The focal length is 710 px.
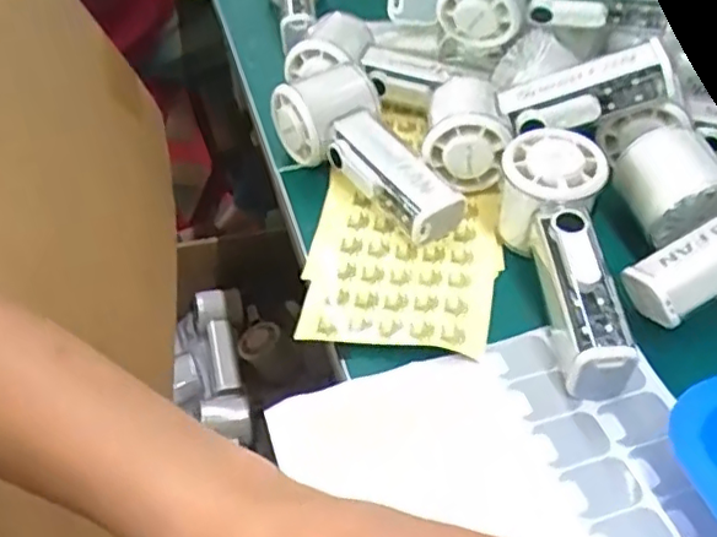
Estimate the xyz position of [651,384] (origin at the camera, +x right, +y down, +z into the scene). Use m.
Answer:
(0.149, 0.059, 0.358)

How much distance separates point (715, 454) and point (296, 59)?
1.225 ft

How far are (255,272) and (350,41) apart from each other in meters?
0.449

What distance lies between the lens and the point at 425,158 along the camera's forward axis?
0.449 meters

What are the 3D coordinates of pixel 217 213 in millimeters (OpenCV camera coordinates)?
(-280, -109, 1409)

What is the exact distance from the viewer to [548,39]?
0.462 meters

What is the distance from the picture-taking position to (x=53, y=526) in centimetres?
33.0

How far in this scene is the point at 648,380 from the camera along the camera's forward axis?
14.12 inches

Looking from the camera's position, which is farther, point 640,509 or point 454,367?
point 454,367

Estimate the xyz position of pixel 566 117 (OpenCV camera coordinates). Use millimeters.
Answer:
(126, -92, 427)

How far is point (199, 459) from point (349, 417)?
144 mm

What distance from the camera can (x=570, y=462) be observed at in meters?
0.329

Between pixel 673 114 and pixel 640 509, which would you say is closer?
pixel 640 509

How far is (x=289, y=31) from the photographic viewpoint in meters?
0.597

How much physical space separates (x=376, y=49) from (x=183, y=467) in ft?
1.274

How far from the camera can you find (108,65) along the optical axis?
0.571 metres

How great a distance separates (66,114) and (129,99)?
8.3 cm

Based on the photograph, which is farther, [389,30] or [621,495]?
[389,30]

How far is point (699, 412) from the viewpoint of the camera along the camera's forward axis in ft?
1.023

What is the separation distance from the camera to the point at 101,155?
69.4 cm

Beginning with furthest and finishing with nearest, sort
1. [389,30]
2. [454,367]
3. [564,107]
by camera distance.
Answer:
[389,30], [564,107], [454,367]

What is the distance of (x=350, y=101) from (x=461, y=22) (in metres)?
0.098

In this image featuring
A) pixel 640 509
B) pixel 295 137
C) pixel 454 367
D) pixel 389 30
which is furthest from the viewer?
pixel 389 30
